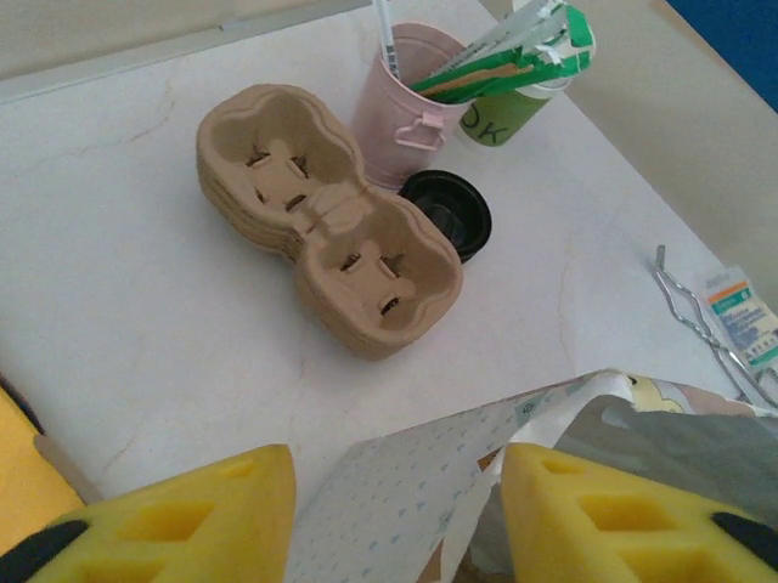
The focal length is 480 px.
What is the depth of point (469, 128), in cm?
50.9
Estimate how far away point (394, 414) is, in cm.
37.7
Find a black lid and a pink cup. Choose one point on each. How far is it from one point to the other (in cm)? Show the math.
Black lid: at (452, 203), depth: about 45.2 cm
Pink cup: at (401, 128), depth: about 39.3 cm
Gap in the image plane: about 7.2 cm
Depth gap = 45.2 - 39.3 = 5.9 cm
Distance = sqrt(gap in the image plane^2 + depth gap^2) = sqrt(7.2^2 + 5.9^2) = 9.3 cm
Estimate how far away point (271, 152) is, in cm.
37.9
